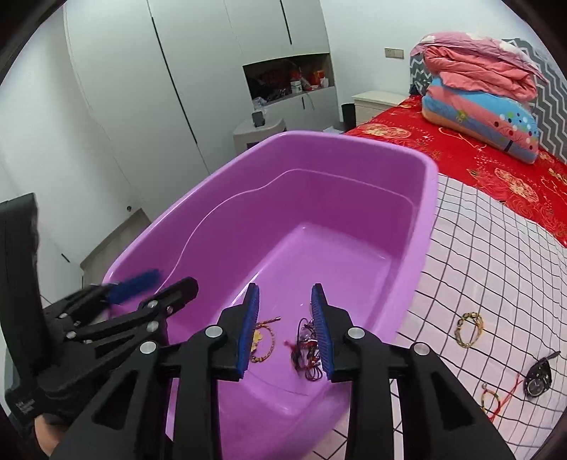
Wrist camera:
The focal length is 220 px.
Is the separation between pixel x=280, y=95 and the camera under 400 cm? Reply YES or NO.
YES
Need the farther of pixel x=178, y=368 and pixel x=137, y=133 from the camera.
pixel x=137, y=133
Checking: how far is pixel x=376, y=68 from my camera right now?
about 134.2 cm
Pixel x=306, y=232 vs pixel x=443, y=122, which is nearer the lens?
pixel x=306, y=232
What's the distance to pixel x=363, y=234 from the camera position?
about 35.3 cm
